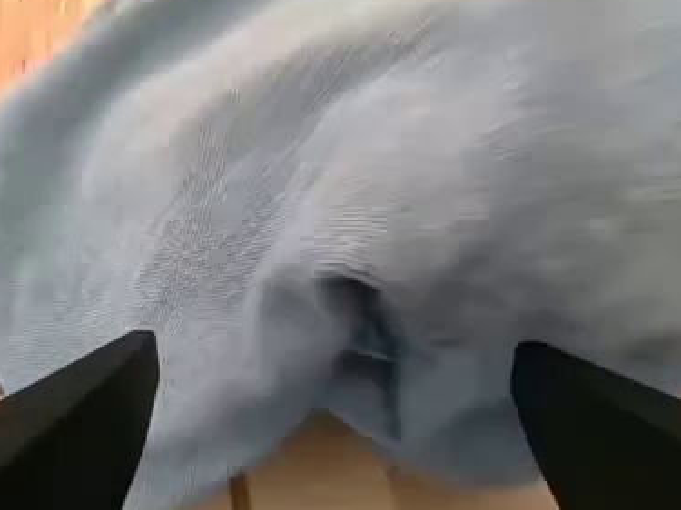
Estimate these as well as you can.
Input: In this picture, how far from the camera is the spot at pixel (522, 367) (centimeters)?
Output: 10.9cm
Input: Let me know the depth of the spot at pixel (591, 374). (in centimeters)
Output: 9.1cm
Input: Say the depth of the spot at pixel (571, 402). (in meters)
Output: 0.093m
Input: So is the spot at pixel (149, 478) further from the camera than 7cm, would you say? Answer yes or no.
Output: Yes
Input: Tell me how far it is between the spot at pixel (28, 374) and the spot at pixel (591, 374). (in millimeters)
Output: 144mm
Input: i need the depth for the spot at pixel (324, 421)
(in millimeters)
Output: 185mm
